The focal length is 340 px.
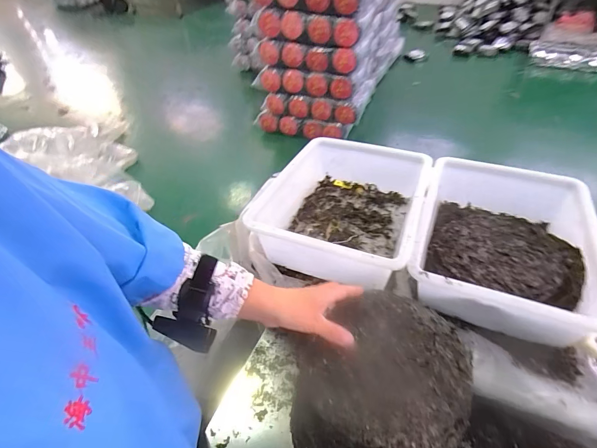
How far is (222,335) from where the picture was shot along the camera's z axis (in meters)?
1.178

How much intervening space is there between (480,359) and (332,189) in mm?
478

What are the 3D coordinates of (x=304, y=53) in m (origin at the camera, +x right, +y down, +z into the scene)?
(0.046, -1.158, 2.274)

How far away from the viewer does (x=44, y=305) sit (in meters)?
0.203

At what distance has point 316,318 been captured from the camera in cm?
41.7

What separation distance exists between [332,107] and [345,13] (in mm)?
600

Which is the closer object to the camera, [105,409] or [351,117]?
[105,409]

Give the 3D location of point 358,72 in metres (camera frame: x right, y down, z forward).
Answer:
(0.432, -1.079, 2.379)

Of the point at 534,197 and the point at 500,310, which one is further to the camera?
the point at 534,197

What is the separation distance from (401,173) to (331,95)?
1.812m

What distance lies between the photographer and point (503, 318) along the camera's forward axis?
0.510 metres

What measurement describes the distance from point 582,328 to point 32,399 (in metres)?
0.577

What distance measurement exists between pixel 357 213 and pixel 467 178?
0.263m

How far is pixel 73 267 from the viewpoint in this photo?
249 millimetres

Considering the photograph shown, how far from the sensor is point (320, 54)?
2248mm

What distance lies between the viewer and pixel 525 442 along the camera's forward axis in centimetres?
54.9

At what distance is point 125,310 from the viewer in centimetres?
30.0

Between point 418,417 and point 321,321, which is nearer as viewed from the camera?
point 418,417

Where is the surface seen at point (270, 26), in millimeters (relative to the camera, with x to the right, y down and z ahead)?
(-183, -1347, 2300)

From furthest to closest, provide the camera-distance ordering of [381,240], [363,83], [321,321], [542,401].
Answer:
[363,83]
[381,240]
[542,401]
[321,321]

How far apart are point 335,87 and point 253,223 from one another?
80.67 inches

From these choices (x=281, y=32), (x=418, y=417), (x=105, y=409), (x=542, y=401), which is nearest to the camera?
(x=105, y=409)

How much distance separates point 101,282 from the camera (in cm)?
27.2
